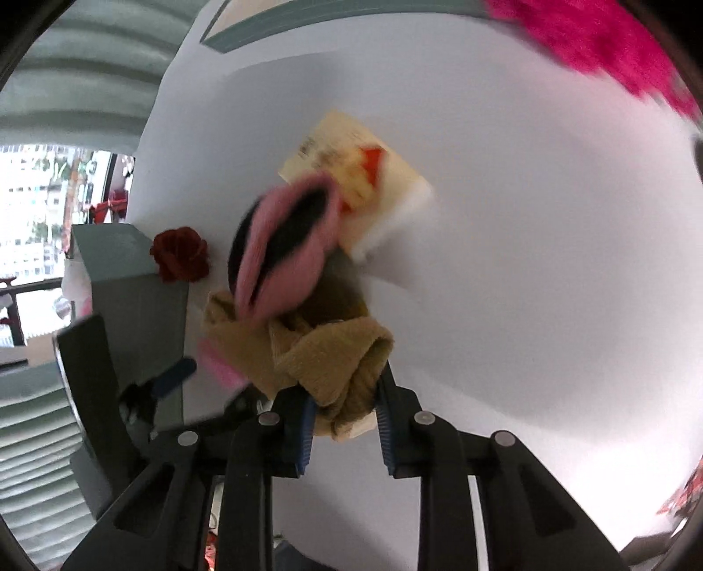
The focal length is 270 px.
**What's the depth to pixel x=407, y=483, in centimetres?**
Depth: 13.7 centimetres.

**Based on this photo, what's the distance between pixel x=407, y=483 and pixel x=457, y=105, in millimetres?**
213 millimetres or so.

